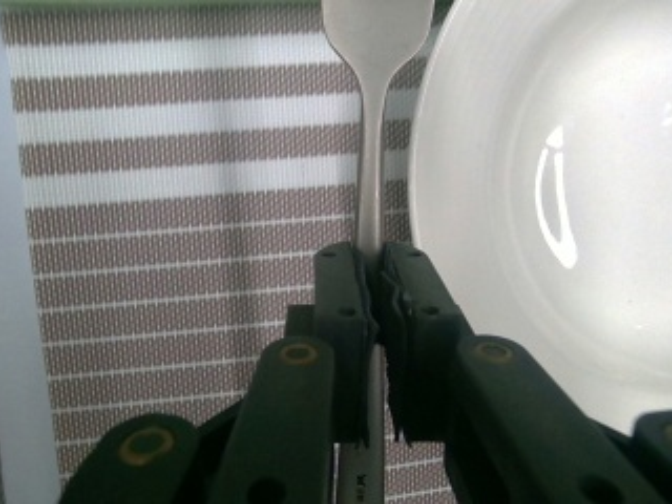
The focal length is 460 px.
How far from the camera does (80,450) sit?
0.556 ft

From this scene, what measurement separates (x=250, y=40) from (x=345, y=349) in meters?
0.13

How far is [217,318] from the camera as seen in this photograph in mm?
172

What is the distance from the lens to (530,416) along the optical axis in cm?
5.7

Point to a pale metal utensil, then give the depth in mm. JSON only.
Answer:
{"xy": [368, 158], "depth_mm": 93}

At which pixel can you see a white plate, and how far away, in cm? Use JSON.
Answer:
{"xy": [607, 190], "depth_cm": 18.2}

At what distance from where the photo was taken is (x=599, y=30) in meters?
0.17

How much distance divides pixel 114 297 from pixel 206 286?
3.4 cm

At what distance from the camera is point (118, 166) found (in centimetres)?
16.2

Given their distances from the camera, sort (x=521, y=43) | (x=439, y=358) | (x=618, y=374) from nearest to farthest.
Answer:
1. (x=439, y=358)
2. (x=521, y=43)
3. (x=618, y=374)

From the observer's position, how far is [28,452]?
0.17 m

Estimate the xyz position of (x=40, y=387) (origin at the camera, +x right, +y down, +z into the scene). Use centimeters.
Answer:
(-10.9, 5.0, 16.6)

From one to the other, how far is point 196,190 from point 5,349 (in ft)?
0.30

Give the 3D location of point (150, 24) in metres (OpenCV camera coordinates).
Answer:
(-0.065, -0.080, 0.158)

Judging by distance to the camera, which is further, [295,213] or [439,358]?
[295,213]

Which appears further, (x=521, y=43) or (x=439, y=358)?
(x=521, y=43)

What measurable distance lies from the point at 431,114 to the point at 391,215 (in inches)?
1.82

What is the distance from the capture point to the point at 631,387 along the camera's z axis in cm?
17.1

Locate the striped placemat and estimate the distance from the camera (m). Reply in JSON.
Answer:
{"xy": [175, 211], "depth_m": 0.166}

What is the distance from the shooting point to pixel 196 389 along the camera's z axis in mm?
173
